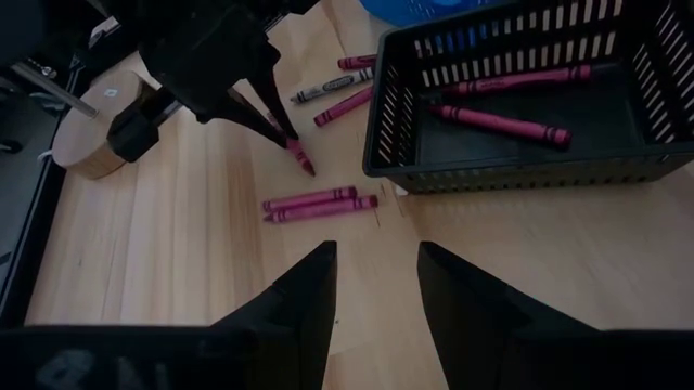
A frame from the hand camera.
Operator: Is the spot at pixel [58, 319] located more distant from the camera compared to the point at [307, 168]?
Robot: yes
Operator: Are the camera and the spot at pixel [474, 372] separated by more than 3.9 in?
Robot: no
Operator: If I'm looking through this camera, how far away is the spot at pixel [463, 238]? In inches, please.
Robot: 8.1 in
Operator: Checking: how far is the spot at pixel [184, 361] from my camera right now? In inches, please.
Robot: 1.4 in
Operator: Estimate the camera's range to the spot at pixel [76, 114]. In inches, please.
Robot: 17.2 in
Operator: The spot at pixel [80, 182] is how far from the camera? In inches, please.
Robot: 16.6 in
Operator: How far do you reckon the point at [307, 168] is from the spot at pixel [463, 238]? In inches, please.
Robot: 5.1 in
Operator: Is the spot at pixel [238, 263] less than 4 in from the camera?
Robot: no
